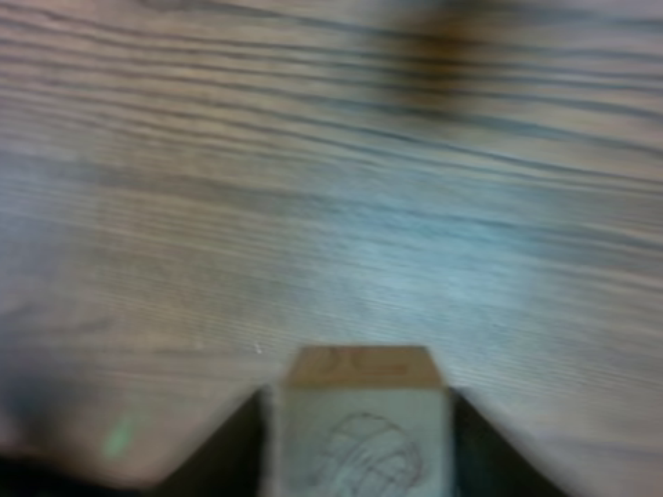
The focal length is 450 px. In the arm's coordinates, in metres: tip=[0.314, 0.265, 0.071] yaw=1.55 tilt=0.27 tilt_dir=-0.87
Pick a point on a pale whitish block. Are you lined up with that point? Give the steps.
Pale whitish block: pixel (362, 423)
Spot straight below the gripper: (403, 221)
Error right in the picture ≈ 0.004 m
Error up in the picture ≈ 0.013 m (as if seen from straight overhead; perspective puts the point's pixel below the landing spot)
Picture right, in the arm's axes = (cos(yaw), sin(yaw)) = (cos(1.55), sin(1.55)) = (0.021, 1.000)
Picture up, in the arm's axes = (-sin(yaw), cos(yaw)) = (-1.000, 0.021)
Move = error right · picture right + error up · picture up = 0.004 · (0.021, 1.000) + 0.013 · (-1.000, 0.021) = (-0.013, 0.004) m
Goal = tip + move = (0.314, 0.265) + (-0.013, 0.004) = (0.301, 0.269) m
Distance to move = √((-0.013)² + 0.004²) = 0.014 m
Lined up (within 0.02 m)? 0.014 < 0.02, so yes
